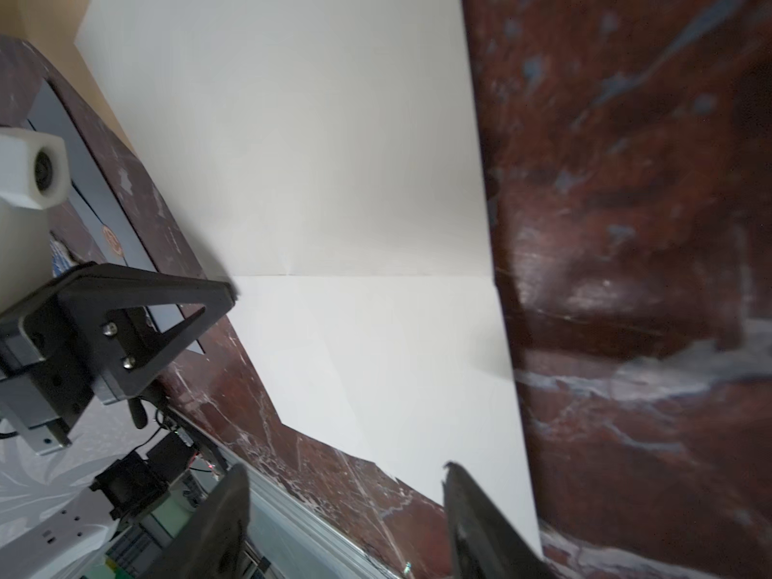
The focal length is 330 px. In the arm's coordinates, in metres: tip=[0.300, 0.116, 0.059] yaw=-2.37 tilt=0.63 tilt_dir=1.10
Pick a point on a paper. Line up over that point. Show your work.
Paper: at (295, 111)
Going straight down, the gripper lands at: (425, 352)
Error right in the picture ≈ -0.060 m
Error up in the picture ≈ 0.076 m
Picture right, in the arm's axes = (cos(yaw), sin(yaw)) = (cos(-2.37), sin(-2.37)) = (-0.717, -0.697)
Picture up, in the arm's axes = (-sin(yaw), cos(yaw)) = (0.697, -0.717)
Move = error right · picture right + error up · picture up = -0.060 · (-0.717, -0.697) + 0.076 · (0.697, -0.717) = (0.096, -0.013) m
New position = tip + move = (0.300, 0.116) + (0.096, -0.013) = (0.396, 0.103) m
Length of the move = √(0.096² + (-0.013)²) = 0.097 m
Lined up already (within 0.02 m)? 0.097 ≥ 0.02, so no
